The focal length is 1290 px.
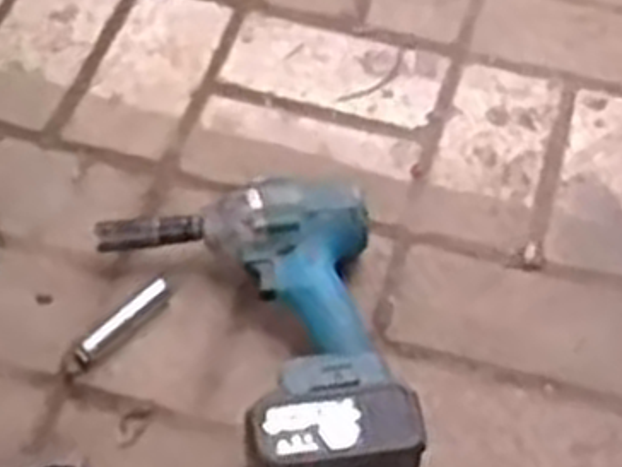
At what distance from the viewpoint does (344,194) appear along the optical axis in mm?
948

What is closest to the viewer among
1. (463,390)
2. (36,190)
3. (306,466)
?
(306,466)

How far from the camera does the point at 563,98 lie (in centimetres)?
108.0

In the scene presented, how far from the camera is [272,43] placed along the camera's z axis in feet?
3.62

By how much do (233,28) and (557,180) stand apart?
0.31 meters

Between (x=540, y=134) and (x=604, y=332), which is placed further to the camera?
(x=540, y=134)

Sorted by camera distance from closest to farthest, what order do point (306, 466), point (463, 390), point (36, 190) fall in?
1. point (306, 466)
2. point (463, 390)
3. point (36, 190)

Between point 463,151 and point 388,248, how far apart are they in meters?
0.12

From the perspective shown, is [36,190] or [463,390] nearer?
[463,390]

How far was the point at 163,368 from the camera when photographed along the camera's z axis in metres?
0.93

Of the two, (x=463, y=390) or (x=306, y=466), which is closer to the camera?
(x=306, y=466)

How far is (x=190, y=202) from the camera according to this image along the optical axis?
3.304 ft

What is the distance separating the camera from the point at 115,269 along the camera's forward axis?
964 millimetres

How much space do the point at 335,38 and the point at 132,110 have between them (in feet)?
0.61

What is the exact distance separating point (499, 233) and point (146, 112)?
0.30 meters

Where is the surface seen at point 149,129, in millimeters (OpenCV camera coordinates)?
(-131, -85, 1046)

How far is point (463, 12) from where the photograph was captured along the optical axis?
1129 mm

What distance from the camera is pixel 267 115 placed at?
1064mm

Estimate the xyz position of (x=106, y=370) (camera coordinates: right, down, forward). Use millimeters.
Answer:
(-143, 95, 925)

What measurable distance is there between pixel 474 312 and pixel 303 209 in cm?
14.8

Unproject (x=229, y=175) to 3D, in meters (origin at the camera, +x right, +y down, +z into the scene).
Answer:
(-0.064, -0.046, 1.023)

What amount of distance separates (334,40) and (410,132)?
0.12m

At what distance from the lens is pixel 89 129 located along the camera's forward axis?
104.9 centimetres
